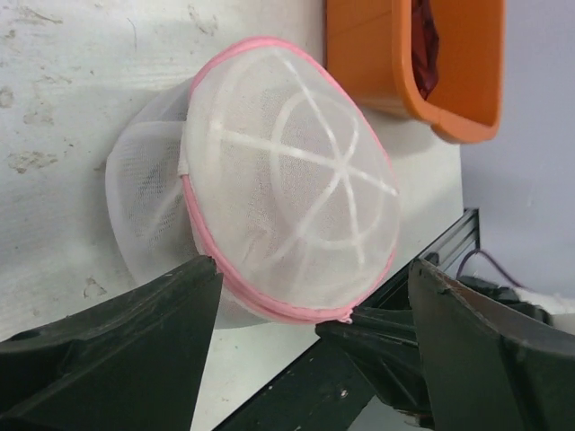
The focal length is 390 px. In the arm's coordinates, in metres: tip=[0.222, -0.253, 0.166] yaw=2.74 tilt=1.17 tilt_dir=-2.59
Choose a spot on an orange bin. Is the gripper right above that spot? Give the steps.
Orange bin: at (367, 22)
Going straight down, the gripper lands at: (173, 247)
Offset right in the picture ~ 0.173 m
Offset up in the picture ~ 0.178 m
Picture right, in the arm's axes = (cos(yaw), sin(yaw)) = (cos(2.74), sin(2.74)) = (-0.920, 0.391)
Picture up, in the arm's axes = (-sin(yaw), cos(yaw)) = (-0.391, -0.920)
Move = offset right * picture right + offset up * picture up = 0.173 * (-0.920, 0.391) + 0.178 * (-0.391, -0.920) = (-0.229, -0.096) m
Target = tip + move = (0.222, -0.253) + (-0.229, -0.096) = (-0.007, -0.349) m
Distance to move = sqrt((-0.229)**2 + (-0.096)**2) = 0.248 m
Lined up (within 0.02 m)? 0.248 >= 0.02, so no
